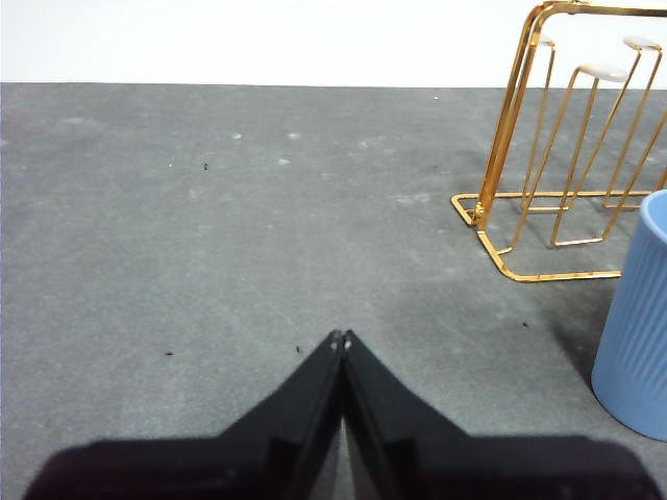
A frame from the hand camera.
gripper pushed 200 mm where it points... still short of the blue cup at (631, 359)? No.
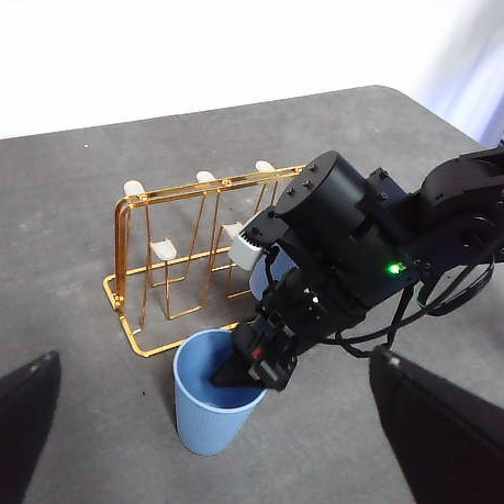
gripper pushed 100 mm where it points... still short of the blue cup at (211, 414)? Yes.
